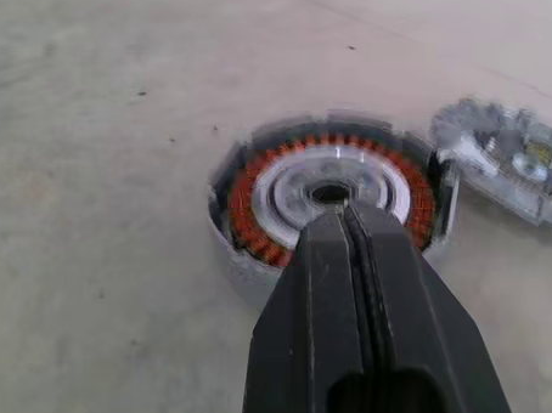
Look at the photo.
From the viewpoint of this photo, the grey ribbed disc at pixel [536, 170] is 195 mm away.
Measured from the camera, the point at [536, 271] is 167 mm away.
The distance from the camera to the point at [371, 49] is 297 mm.
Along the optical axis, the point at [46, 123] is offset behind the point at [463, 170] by 88 mm.
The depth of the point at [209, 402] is 149 mm.
